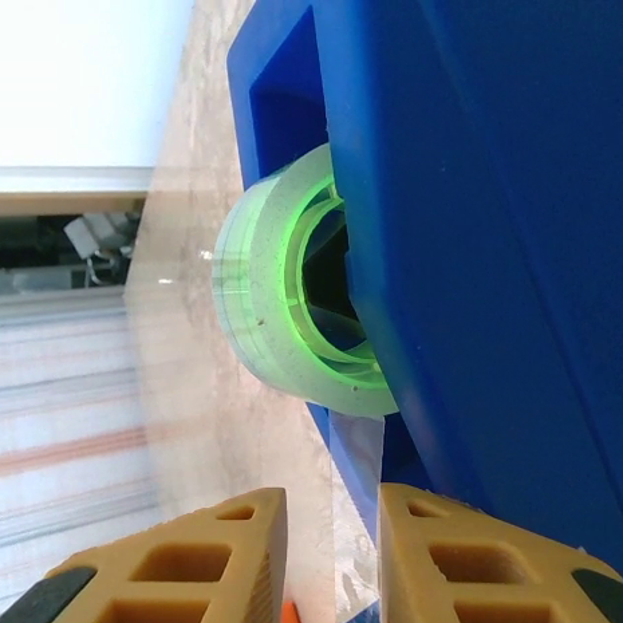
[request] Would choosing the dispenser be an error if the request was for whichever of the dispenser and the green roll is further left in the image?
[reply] yes
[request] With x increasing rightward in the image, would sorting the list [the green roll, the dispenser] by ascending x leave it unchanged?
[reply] yes
